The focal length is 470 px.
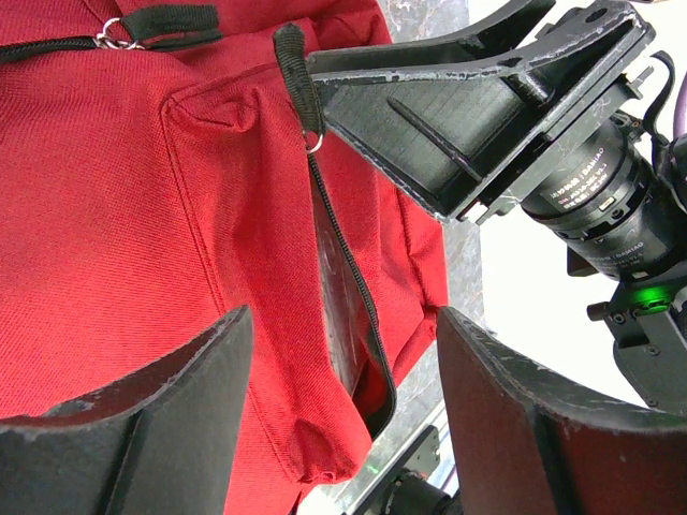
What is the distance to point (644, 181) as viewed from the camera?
210 millimetres

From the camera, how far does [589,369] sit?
26.15 inches

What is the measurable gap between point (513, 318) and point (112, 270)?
644 mm

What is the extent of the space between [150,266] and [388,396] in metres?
0.145

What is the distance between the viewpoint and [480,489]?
3.87 inches

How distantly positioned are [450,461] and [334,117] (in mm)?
608

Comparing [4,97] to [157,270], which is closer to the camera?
[4,97]

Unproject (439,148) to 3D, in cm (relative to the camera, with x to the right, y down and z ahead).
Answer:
(3.9, -4.4, 18.8)

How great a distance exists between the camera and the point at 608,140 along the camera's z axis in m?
0.198

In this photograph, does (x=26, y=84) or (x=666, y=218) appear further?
(x=666, y=218)

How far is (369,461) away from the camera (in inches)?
20.47

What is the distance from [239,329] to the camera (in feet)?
0.420

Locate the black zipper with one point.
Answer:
[363, 292]

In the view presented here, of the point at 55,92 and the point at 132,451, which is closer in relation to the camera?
the point at 132,451

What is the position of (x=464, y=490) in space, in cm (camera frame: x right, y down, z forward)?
(3.0, 5.7, 11.2)

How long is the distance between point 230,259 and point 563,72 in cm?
15.7

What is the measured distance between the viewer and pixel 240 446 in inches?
9.53

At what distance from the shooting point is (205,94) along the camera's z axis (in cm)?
19.4
